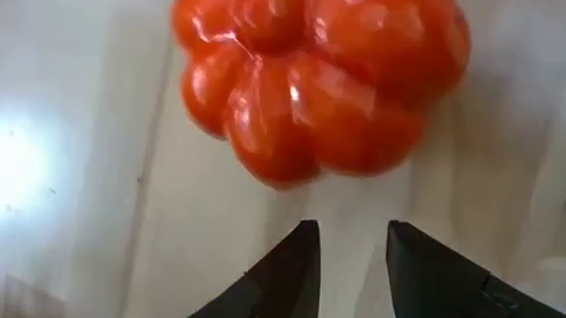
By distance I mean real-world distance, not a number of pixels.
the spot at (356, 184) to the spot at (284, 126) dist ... 0.063 m
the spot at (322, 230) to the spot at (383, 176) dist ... 0.030 m
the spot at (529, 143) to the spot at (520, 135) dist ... 0.004 m
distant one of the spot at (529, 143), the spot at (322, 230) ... the spot at (322, 230)
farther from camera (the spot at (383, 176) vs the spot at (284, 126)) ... the spot at (383, 176)
